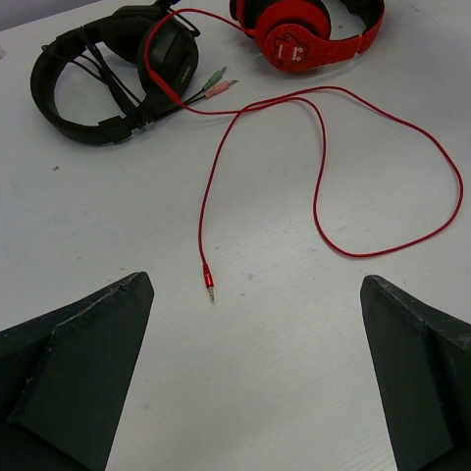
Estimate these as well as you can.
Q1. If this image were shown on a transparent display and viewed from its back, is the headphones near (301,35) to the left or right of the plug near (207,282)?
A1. Left

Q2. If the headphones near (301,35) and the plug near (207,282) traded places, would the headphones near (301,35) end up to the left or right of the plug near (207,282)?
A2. Left

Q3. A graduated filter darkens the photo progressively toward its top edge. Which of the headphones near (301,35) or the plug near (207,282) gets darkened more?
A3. The headphones

